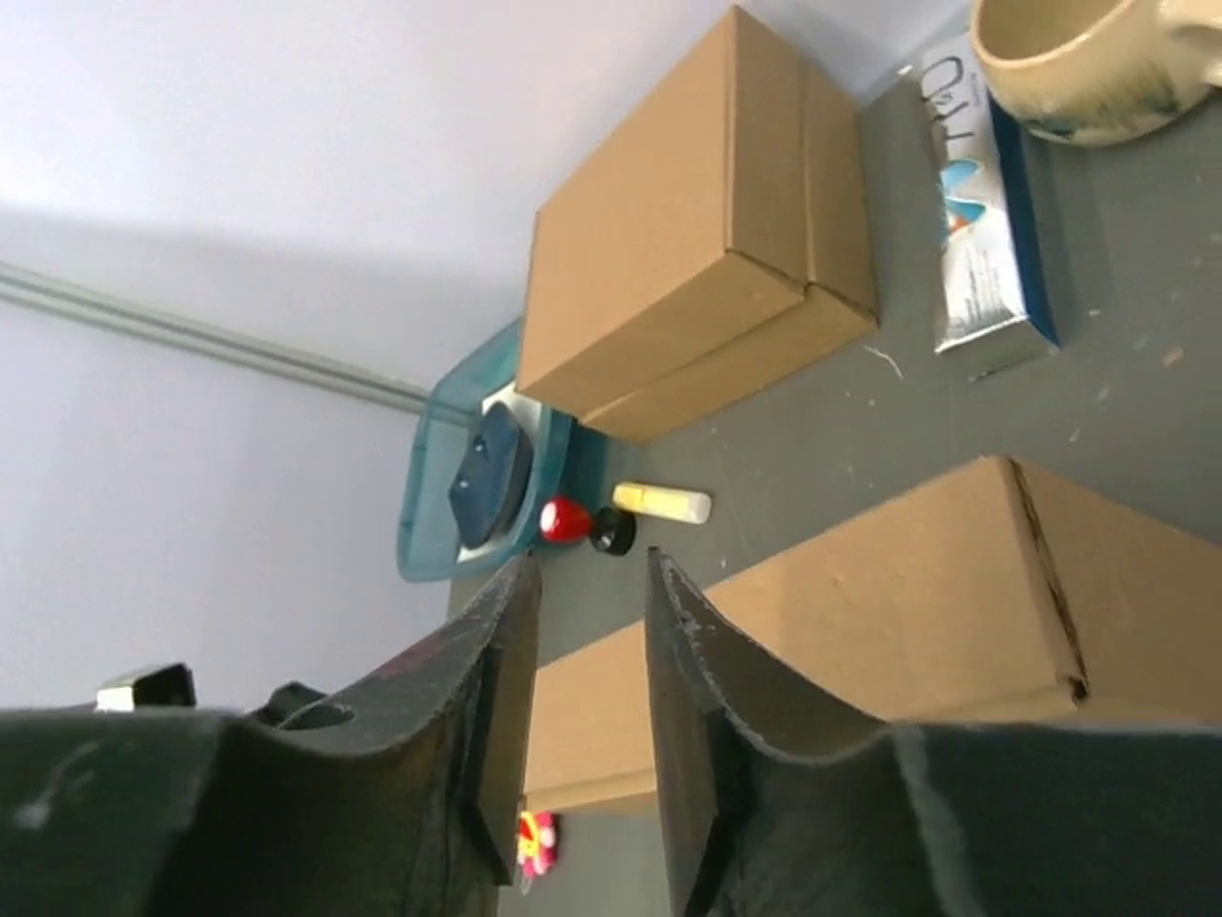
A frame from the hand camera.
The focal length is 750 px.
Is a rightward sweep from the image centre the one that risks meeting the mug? yes
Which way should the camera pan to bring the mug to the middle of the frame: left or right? right
